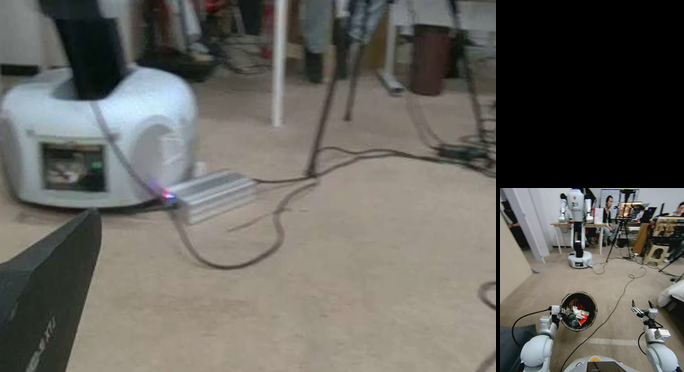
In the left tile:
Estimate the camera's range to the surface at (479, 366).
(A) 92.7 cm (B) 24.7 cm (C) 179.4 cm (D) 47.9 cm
A

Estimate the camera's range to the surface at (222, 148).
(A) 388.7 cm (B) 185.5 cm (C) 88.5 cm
B

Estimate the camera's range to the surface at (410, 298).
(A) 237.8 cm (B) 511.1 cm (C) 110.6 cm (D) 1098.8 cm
C

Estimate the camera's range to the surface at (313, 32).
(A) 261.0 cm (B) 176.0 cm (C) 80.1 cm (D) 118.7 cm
A

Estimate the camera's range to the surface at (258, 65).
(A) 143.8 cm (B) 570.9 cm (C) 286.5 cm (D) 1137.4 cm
C

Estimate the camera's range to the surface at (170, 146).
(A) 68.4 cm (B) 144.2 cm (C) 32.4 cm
B

